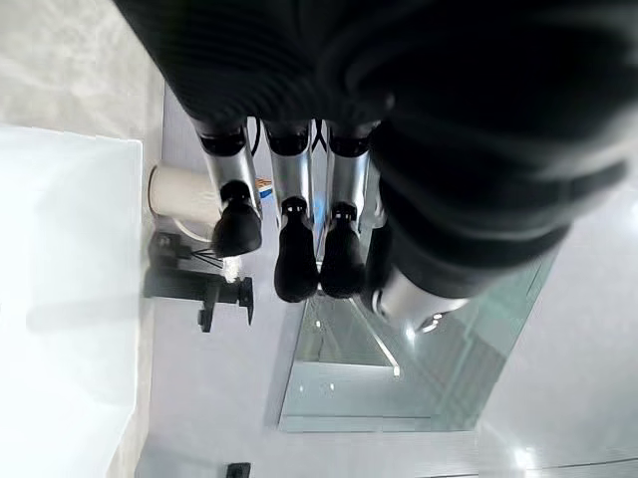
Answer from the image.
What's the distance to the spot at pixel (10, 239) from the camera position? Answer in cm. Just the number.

26.5

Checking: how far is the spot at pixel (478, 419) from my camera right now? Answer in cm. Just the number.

106.6

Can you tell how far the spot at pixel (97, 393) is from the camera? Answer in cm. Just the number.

51.1

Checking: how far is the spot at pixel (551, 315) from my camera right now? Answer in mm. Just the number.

952

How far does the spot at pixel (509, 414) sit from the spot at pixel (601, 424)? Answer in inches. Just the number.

22.5

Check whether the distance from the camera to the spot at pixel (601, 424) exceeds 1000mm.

yes

